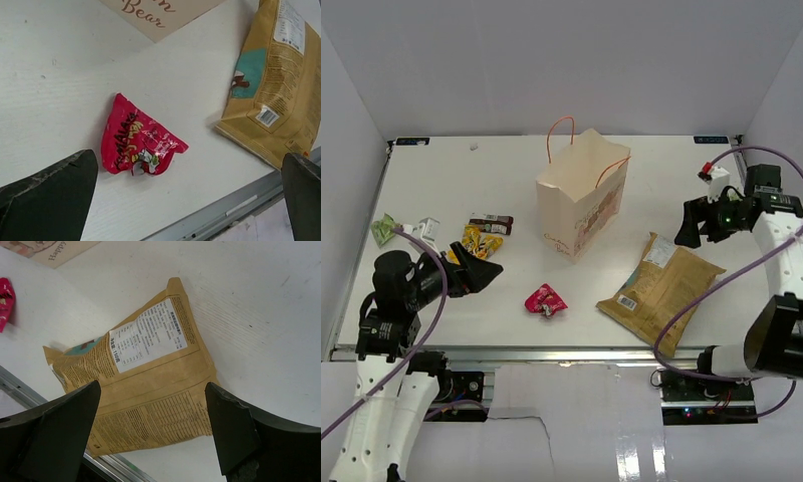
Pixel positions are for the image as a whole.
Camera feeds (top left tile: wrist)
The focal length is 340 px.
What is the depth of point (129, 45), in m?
0.398
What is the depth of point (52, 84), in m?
0.329
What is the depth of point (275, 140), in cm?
50.8
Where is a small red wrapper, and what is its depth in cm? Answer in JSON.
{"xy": [136, 145], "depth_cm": 35.9}
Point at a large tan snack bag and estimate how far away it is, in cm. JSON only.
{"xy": [281, 82], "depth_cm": 47.8}
